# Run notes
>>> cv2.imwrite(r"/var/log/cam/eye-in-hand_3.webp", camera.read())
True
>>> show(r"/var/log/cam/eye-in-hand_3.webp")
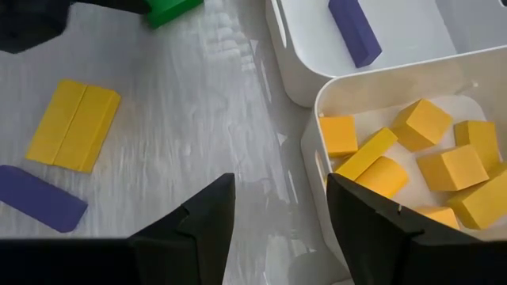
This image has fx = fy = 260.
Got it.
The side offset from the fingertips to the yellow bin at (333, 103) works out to 0.053m to the right.
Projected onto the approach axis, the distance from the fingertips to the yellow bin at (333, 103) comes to 0.101m.
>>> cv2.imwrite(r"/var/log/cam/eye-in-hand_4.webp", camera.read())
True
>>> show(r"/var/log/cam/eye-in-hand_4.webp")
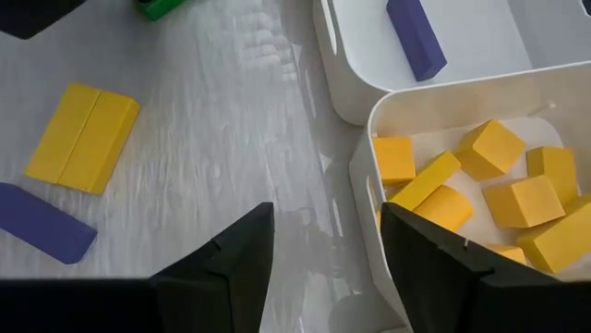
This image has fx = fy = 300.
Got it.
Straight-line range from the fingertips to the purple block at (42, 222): 0.213m.
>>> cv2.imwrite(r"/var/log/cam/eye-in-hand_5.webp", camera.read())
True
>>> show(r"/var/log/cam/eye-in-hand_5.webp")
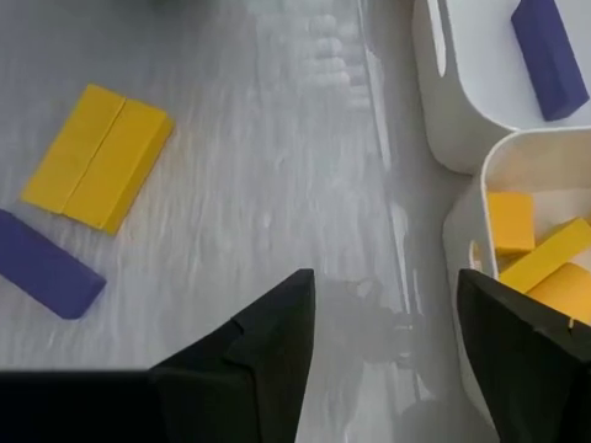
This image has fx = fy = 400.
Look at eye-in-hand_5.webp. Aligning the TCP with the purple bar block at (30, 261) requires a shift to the left.
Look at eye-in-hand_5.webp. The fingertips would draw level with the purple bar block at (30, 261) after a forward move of 0.096m.
